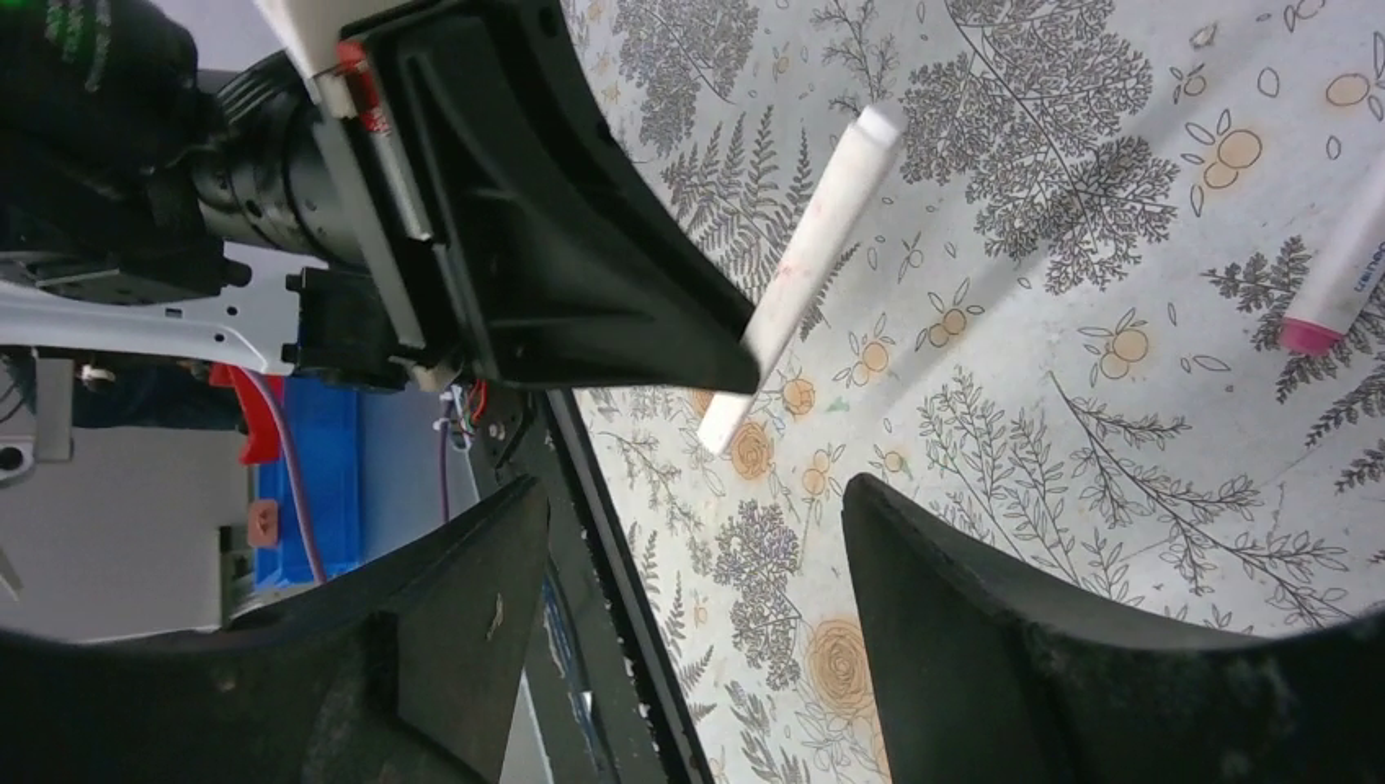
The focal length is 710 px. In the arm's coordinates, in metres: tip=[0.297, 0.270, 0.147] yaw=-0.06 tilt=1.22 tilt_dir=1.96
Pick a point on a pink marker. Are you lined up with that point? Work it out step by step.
Pink marker: pixel (1348, 265)
Going straight down, the gripper lands at: (1022, 487)
Gap right in the picture ≈ 0.090 m
Gap up in the picture ≈ 0.052 m
Picture right, in the arm's axes = (cos(yaw), sin(yaw)) = (cos(-0.06), sin(-0.06)) = (0.998, -0.060)
Picture up, in the arm's axes = (-sin(yaw), cos(yaw)) = (0.060, 0.998)
Move = gap right × picture right + gap up × picture up = 0.090 × (0.998, -0.060) + 0.052 × (0.060, 0.998) = (0.093, 0.046) m
Target = tip + move = (0.297, 0.270) + (0.093, 0.046) = (0.390, 0.316) m
Length of the move = √(0.093² + 0.046²) = 0.104 m
Lined up (within 0.02 m)? 0.104 ≥ 0.02, so no
